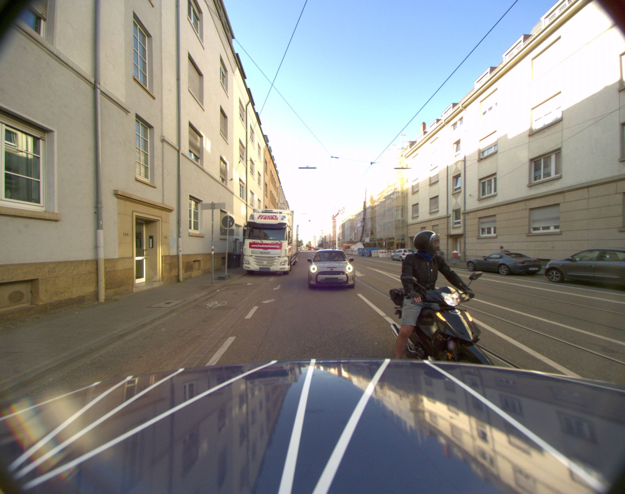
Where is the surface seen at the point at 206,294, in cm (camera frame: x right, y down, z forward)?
(-363, 154, 745)

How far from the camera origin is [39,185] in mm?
4524

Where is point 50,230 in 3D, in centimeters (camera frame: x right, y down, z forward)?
(-547, -39, 456)

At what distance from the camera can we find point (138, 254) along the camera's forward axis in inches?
321

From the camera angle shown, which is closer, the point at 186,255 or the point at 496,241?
the point at 186,255

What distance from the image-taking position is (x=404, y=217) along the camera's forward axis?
31.7 m

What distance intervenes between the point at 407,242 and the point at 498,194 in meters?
14.6

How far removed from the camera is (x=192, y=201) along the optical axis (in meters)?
10.6

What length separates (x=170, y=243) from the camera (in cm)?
868

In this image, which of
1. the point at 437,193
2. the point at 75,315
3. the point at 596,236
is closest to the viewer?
the point at 75,315

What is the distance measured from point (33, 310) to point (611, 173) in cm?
2128

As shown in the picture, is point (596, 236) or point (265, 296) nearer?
point (265, 296)

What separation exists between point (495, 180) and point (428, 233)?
31.0 feet

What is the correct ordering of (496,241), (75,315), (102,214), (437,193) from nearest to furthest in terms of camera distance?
1. (75,315)
2. (102,214)
3. (496,241)
4. (437,193)

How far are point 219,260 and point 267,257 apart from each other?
13.4ft

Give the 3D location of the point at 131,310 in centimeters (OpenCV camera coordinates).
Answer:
(-452, 152, 544)

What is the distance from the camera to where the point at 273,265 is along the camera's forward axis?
37.7ft

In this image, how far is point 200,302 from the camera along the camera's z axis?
6.63m

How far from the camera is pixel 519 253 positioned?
15013 millimetres

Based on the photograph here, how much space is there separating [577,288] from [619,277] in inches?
53.6

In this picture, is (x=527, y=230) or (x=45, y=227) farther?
(x=527, y=230)

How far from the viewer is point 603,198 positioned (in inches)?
425

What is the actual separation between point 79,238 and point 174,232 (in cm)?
380
